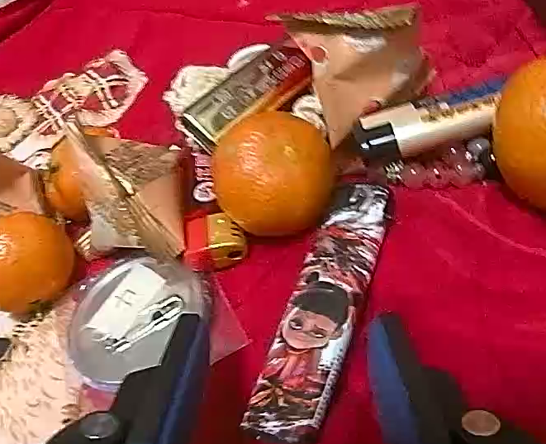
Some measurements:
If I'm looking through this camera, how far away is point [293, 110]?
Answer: Measured from the camera, point [293, 110] is 0.183 m away.
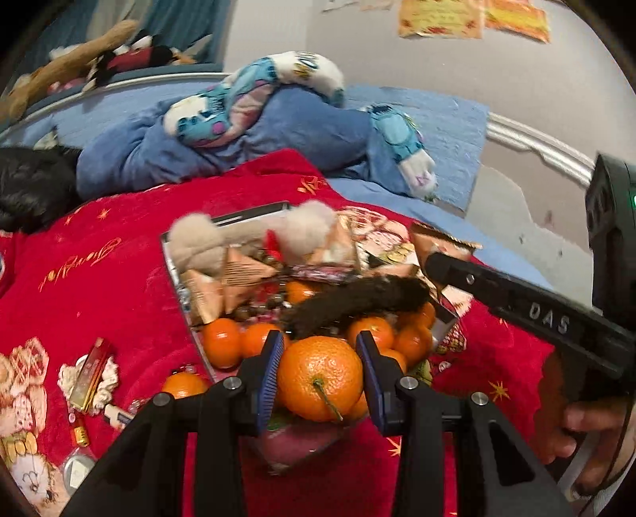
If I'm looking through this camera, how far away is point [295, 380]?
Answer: Measured from the camera, point [295, 380] is 0.094 m away.
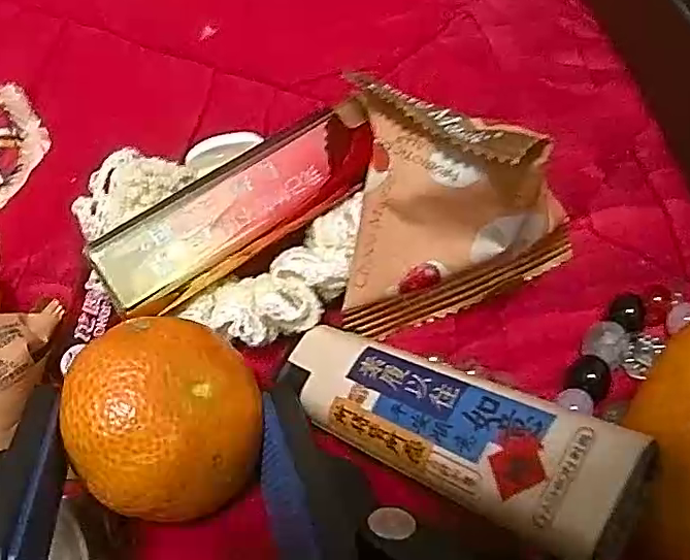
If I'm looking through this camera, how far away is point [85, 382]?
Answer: Measured from the camera, point [85, 382] is 0.103 m away.
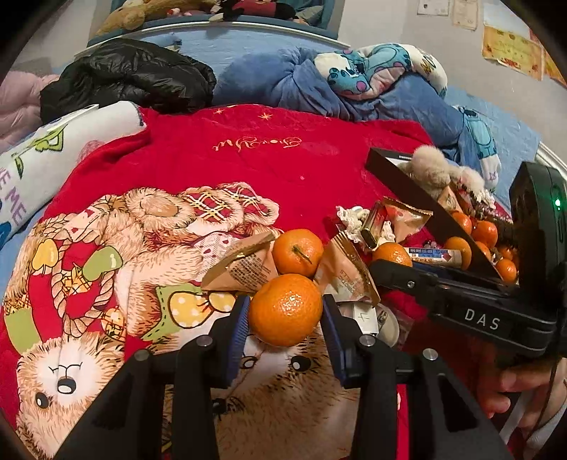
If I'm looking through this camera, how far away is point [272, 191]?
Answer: Measured from the camera, point [272, 191] is 0.245 m away.
